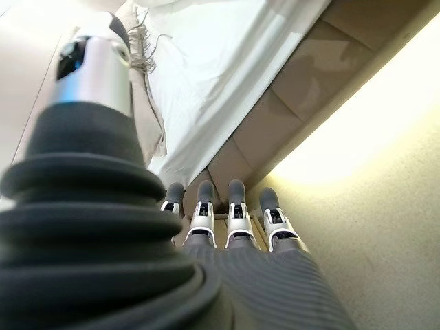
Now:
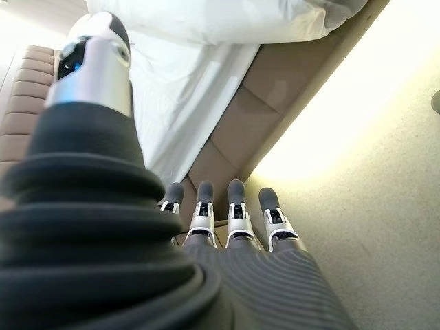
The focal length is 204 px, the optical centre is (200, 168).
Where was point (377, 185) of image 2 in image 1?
[392, 202]
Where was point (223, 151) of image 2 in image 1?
[243, 150]
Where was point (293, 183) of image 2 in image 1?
[309, 189]
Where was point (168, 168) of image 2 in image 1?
[189, 159]
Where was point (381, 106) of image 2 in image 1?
[408, 125]
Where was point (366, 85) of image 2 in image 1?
[397, 101]
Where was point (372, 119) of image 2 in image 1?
[398, 137]
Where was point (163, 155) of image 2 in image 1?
[187, 147]
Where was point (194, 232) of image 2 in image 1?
on the gripper
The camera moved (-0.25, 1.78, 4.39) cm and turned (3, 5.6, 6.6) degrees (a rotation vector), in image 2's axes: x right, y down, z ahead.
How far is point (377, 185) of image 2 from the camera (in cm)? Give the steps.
In image 1: (392, 202)
Lens distortion: small
With the camera's turn undone = (392, 202) rotated by (-3, -5.6, -6.6) degrees = (362, 190)
Disparity in x = 362 - 377 = -15 px
Pixels from centre = 362 - 200 = 162 px
Depth = (focal length * move right - pixels from centre * move ahead) / disparity = (204 * (-0.25) - 162 * 4.39) / (-15) = (-51 - 711.18) / (-15) = -762.18 / (-15) = 50.8 cm
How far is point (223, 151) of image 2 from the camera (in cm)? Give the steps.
In image 1: (243, 150)
Lens distortion: small
With the camera's turn undone = (243, 150) rotated by (-3, -5.6, -6.6) degrees = (221, 157)
Disparity in y = 157 - 151 = 6 px, too small to triangulate
Depth by eye ~ 68.1 cm
